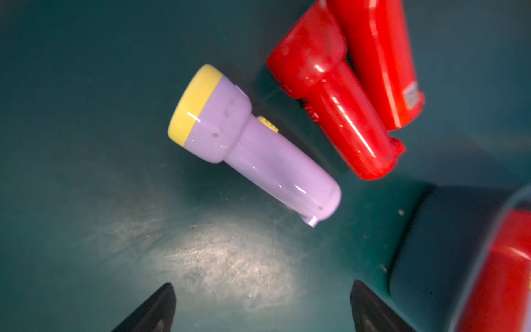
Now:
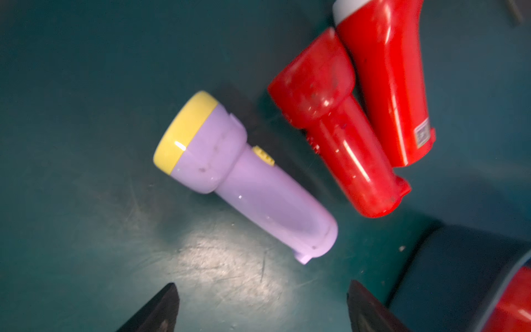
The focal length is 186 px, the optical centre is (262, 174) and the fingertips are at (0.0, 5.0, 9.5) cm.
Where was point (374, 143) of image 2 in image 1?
[368, 106]
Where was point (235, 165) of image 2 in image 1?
[242, 133]
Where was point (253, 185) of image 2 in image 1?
[261, 152]
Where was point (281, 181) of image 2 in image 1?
[286, 146]
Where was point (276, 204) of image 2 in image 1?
[282, 168]
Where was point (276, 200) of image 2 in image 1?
[282, 164]
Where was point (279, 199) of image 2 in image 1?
[285, 163]
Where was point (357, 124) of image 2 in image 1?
[351, 88]
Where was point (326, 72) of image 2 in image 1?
[320, 40]
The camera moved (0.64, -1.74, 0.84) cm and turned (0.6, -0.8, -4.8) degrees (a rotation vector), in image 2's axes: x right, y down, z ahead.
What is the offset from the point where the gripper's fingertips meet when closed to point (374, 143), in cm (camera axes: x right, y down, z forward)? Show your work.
Match in image 1: (368, 106)
Lens distortion: small, but non-square pixels can throw off triangulation
Estimated depth ≈ 11.8 cm
Right of the camera = (x − centre x) × depth / focal length = (374 − 262) × 11.8 / 186 = 7.1 cm
Down from the camera = (y − centre y) × depth / focal length = (143 − 174) × 11.8 / 186 = -2.0 cm
Offset = (right, down, depth) − fingertips = (7.1, -2.0, 11.8) − (0.0, 5.0, 9.5) = (7.1, -7.0, 2.3) cm
Would the fingertips close on that exact spot? no
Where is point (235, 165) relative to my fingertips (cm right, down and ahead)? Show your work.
Match in image 1: (242, 133)
Lens distortion: small
With the camera's turn undone = (242, 133) rotated by (-0.6, 0.8, 4.8) degrees = (248, 134)
Disparity in y = 134 − 165 = -31 px
Pixels from centre = 134 − 174 = -40 px
Depth = (focal length × move down − pixels from centre × move ahead) / disparity = (186 × (-1.74) − (-40) × 0.84) / (-31) = (-323.64 − (-33.6)) / (-31) = -290.04 / (-31) = 9.4 cm
Right of the camera = (x − centre x) × depth / focal length = (235 − 262) × 9.4 / 186 = -1.4 cm
Down from the camera = (y − centre y) × depth / focal length = (165 − 174) × 9.4 / 186 = -0.5 cm
Offset = (right, down, depth) − fingertips = (-1.4, -0.5, 9.4) − (0.0, 5.0, 9.5) = (-1.4, -5.5, -0.1) cm
Would the fingertips close on that exact spot? no
